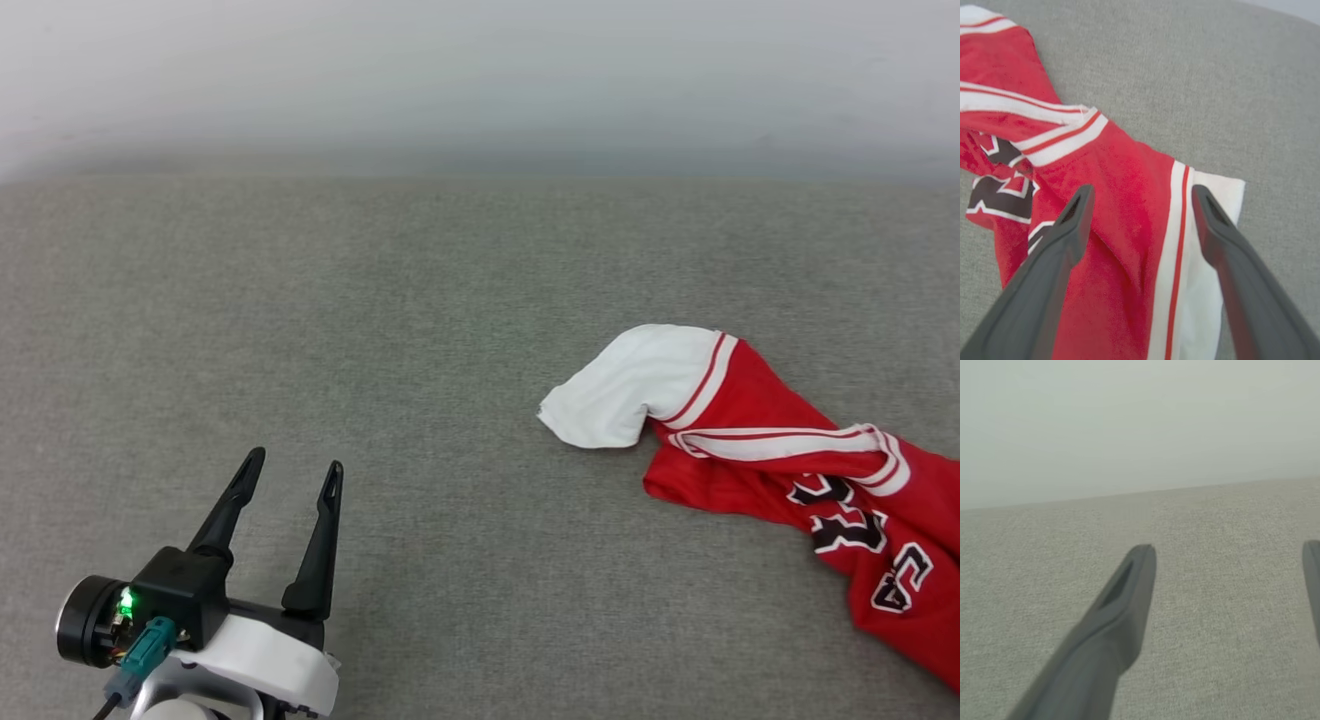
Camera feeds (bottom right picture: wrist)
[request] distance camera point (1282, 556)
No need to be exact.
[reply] Approximately 291mm.
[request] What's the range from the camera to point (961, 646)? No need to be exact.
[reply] Approximately 275mm.
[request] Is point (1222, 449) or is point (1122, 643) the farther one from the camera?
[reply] Point (1222, 449).
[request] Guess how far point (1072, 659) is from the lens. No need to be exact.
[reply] Approximately 76mm.
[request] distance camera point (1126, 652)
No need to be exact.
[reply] Approximately 88mm.
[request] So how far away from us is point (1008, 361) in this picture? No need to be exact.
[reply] Approximately 551mm.
